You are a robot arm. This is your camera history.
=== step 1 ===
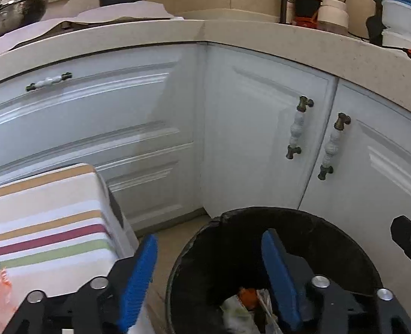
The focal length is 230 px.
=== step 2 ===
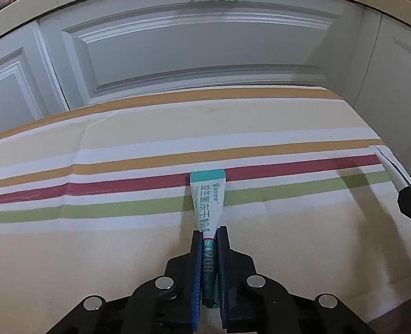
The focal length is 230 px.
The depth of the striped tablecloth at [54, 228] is 5.2 inches.
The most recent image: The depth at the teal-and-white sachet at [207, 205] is 5.3 inches.
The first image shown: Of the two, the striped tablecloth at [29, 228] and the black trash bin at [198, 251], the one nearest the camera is the striped tablecloth.
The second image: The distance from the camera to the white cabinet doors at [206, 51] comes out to 19.2 inches.
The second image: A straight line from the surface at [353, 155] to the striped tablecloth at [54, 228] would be 9.6 inches long.
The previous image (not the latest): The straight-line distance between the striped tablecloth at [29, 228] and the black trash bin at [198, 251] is 8.1 inches.
